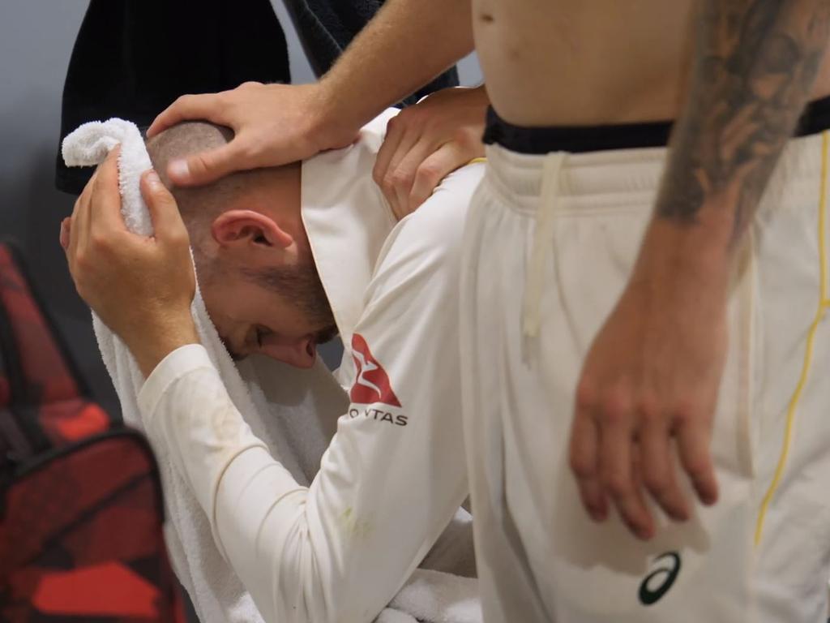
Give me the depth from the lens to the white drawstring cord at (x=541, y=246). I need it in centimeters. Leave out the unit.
93.3
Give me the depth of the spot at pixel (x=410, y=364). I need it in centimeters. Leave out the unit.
107.0
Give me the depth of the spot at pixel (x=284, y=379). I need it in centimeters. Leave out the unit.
139.5
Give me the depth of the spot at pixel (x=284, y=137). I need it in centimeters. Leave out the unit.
122.0
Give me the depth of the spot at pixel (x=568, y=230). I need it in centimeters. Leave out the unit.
92.9
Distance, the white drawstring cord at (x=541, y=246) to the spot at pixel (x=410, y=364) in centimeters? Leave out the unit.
18.0
